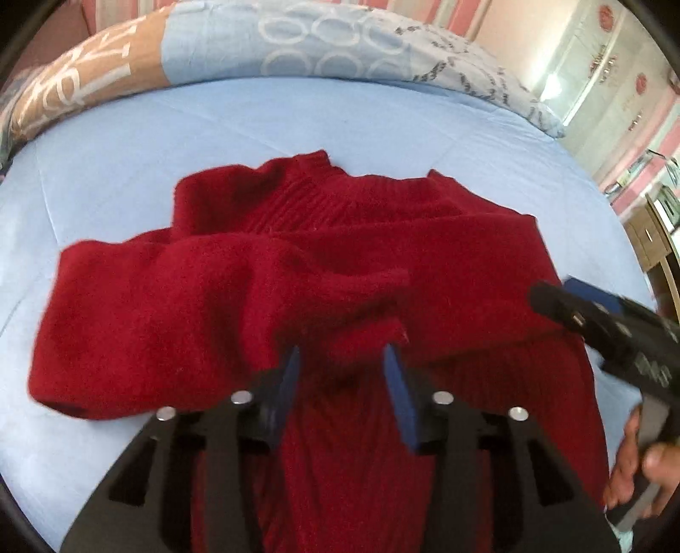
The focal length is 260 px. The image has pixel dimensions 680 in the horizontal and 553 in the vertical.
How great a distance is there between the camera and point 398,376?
91 millimetres

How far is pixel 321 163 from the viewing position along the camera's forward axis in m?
0.229

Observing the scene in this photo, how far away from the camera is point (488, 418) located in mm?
64

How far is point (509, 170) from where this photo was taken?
13.97 inches

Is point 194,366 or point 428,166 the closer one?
point 194,366

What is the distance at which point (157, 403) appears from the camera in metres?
0.106

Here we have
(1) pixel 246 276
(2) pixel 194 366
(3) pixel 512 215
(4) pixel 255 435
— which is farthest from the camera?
(3) pixel 512 215

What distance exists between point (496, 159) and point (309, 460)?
0.489m

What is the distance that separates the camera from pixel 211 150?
0.242 meters

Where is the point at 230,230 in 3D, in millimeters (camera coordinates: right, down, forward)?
(-80, -35, 177)

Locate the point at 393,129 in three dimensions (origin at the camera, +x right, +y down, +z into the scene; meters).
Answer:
(0.076, -0.213, 0.325)

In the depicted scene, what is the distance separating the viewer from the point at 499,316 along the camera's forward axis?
183 millimetres

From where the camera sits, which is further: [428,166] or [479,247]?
[428,166]

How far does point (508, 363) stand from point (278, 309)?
180 millimetres

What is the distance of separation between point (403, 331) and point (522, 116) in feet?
2.698

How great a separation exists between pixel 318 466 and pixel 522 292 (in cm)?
21.5

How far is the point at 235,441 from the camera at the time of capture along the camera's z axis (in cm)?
5.6
